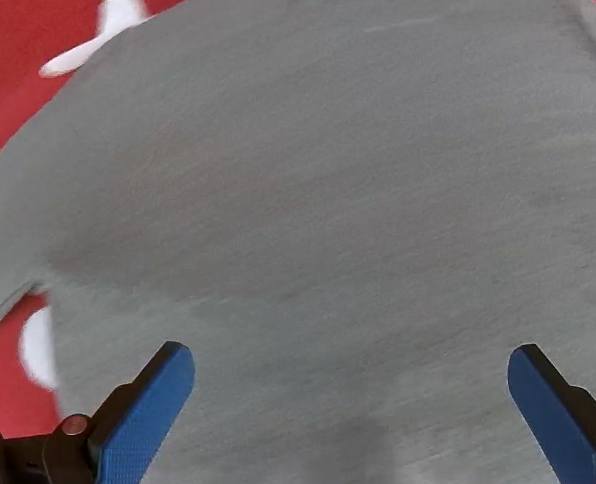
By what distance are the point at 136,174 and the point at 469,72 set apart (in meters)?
0.188

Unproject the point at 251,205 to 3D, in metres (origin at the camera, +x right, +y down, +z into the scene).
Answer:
(-0.022, -0.017, 0.180)

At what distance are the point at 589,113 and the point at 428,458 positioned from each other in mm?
202

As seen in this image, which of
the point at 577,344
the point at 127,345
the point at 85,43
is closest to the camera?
the point at 577,344

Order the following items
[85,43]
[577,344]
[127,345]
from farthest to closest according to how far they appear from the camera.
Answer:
[85,43] → [127,345] → [577,344]

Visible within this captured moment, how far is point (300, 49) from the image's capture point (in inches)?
7.39

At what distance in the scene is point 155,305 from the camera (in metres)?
0.174

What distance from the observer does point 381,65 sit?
0.180 m

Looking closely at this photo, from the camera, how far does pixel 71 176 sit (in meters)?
0.198

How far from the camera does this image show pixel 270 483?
15.0cm

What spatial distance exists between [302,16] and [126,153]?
12.7cm

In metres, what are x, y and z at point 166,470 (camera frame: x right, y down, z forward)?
(-0.071, 0.115, 0.159)

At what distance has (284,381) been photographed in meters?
0.157

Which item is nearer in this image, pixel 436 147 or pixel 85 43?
pixel 436 147

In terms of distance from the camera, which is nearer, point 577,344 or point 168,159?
point 577,344

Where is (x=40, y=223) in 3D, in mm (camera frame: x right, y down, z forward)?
(-163, -10, 197)

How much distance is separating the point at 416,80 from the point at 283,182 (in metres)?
0.088

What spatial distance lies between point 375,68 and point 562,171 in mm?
113

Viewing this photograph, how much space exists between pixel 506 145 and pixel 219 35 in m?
0.171

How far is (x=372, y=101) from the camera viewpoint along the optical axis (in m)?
0.179

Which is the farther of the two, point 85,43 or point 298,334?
point 85,43

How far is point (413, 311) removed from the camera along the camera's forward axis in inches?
6.15

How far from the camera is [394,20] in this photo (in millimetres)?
183
